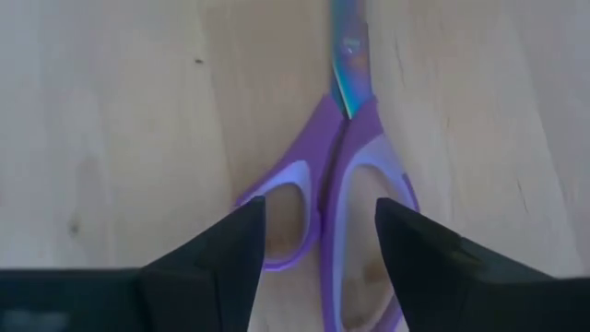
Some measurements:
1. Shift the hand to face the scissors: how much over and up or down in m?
0.01 to the right; 0.02 up
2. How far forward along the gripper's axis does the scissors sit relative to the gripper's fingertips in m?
0.02
